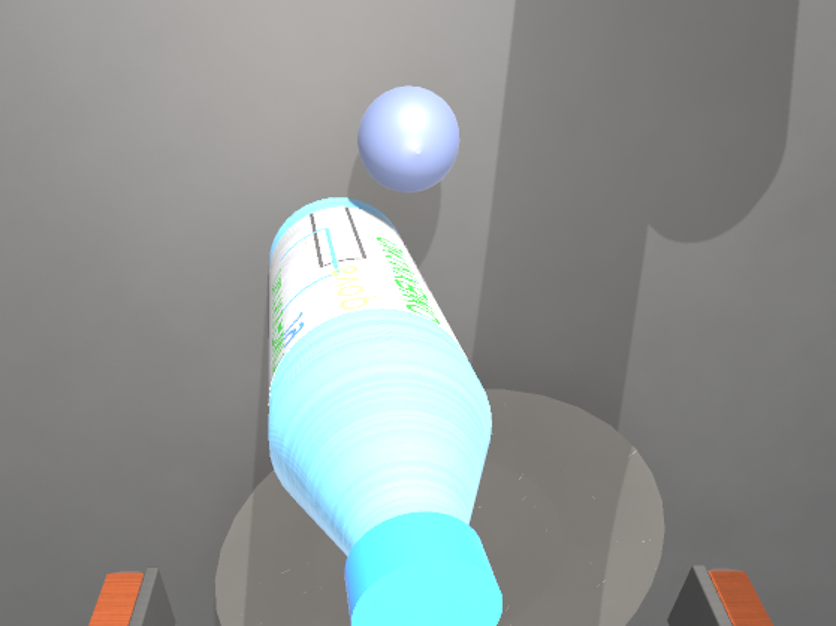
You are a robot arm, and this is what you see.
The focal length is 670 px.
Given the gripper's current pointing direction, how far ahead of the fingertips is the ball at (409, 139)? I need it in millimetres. 163 millimetres
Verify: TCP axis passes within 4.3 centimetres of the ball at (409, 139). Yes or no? Yes
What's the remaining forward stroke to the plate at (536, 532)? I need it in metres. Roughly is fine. 0.17 metres
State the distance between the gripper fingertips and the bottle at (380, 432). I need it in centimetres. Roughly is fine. 4 centimetres
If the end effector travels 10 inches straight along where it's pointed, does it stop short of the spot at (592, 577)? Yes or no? No
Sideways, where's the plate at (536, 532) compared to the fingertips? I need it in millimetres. Right: 87 millimetres
